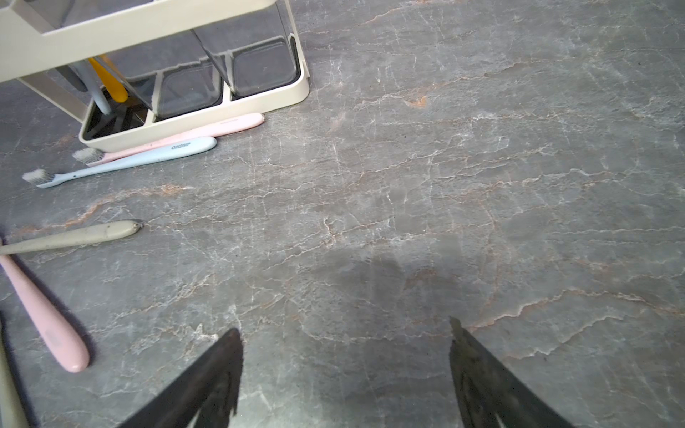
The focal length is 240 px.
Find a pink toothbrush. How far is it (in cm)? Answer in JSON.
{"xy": [91, 156], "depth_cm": 23.3}
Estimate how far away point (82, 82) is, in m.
0.218
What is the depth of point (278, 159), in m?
0.219
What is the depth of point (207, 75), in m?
0.248
